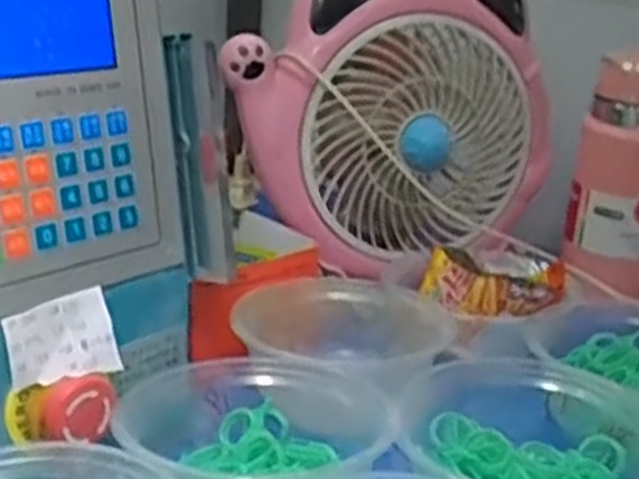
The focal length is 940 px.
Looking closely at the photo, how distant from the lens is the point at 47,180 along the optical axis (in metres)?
0.439

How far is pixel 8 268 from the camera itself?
0.430 m

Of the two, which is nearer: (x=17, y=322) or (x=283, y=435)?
(x=17, y=322)

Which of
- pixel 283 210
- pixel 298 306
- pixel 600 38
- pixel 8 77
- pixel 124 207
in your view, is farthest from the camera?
pixel 600 38

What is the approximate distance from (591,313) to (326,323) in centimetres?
18.1

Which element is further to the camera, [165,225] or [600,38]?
[600,38]

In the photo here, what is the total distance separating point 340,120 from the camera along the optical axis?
68.6cm

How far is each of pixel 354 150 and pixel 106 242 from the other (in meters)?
0.264

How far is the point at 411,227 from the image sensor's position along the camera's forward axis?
0.727 metres

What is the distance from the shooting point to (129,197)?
18.78 inches

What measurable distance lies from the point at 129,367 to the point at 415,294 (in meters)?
0.212

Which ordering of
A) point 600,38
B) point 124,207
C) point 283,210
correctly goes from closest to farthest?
point 124,207, point 283,210, point 600,38

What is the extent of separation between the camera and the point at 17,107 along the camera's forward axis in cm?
42.8

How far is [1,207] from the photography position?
0.424 m

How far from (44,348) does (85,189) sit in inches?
3.08

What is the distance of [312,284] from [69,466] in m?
0.238

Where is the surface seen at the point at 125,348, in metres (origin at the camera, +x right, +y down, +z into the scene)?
(-0.102, 0.057, 0.494)

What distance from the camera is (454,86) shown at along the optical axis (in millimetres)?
694

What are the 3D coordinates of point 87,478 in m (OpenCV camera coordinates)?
(-0.104, 0.107, 0.421)

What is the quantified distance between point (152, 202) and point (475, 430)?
0.207 meters

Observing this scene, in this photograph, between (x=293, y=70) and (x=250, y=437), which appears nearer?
(x=250, y=437)

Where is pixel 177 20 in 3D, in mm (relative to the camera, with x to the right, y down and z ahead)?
(-162, -251, 1073)

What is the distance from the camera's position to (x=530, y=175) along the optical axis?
73.5cm
